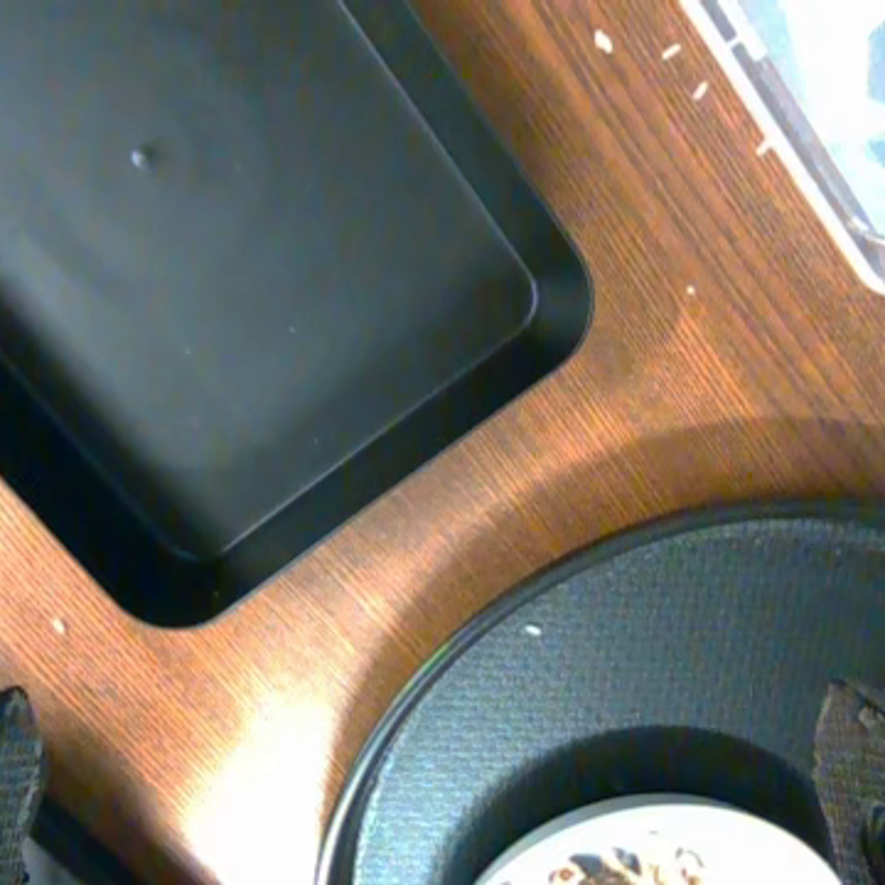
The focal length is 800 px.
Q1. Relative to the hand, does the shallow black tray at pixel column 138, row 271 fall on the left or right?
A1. left

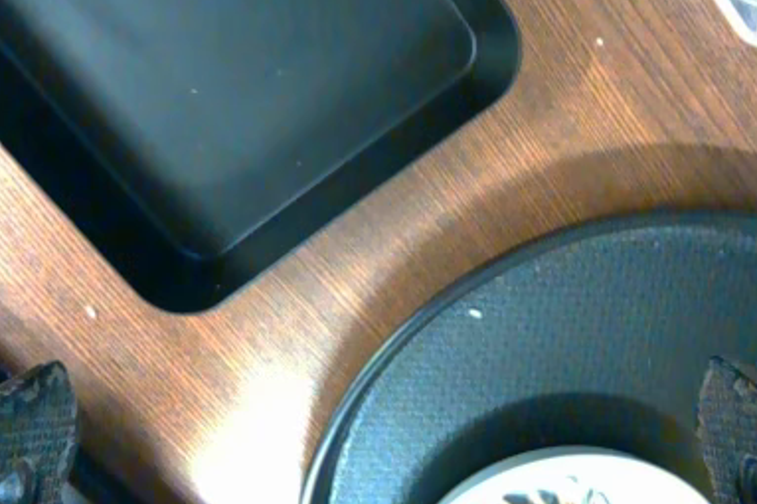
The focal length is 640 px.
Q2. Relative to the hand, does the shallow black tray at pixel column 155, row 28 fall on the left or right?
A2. left

